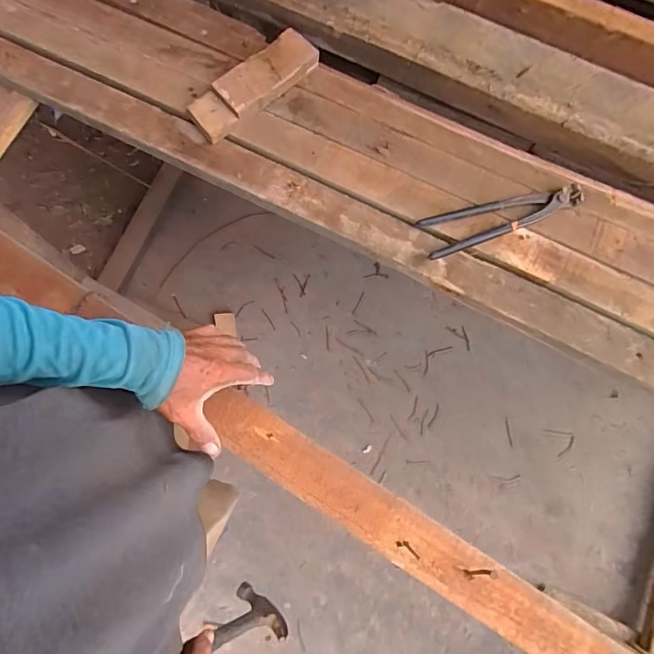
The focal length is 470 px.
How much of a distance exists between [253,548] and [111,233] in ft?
3.270

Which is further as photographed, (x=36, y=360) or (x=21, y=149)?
(x=21, y=149)

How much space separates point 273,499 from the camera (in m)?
1.304

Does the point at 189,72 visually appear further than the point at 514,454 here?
No

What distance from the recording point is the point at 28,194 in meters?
1.372

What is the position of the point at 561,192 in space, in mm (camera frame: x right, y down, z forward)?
(307, -182, 650)

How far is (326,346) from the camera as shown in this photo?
4.570ft

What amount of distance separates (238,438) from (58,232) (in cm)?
117.9

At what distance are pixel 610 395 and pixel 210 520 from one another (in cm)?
123.6

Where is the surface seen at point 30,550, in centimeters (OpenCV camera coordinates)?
(-16.7, 12.4, 25.8)

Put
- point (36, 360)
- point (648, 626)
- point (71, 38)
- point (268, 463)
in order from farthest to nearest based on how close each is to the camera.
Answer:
point (648, 626) > point (71, 38) > point (268, 463) > point (36, 360)

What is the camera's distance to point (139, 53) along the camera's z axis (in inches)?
25.76

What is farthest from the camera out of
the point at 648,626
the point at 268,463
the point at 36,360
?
the point at 648,626

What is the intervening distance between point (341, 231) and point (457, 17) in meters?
0.338

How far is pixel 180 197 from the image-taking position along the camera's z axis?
4.519ft

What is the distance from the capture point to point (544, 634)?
57.3 cm

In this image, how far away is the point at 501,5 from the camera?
2.085 feet

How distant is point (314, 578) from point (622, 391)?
1.010 meters

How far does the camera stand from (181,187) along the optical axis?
4.501 ft

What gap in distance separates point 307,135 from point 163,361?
15.20 inches

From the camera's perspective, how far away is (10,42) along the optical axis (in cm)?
64.4

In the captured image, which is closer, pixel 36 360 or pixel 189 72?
pixel 36 360

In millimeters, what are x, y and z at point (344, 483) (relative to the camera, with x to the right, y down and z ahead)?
(16, 182, 579)
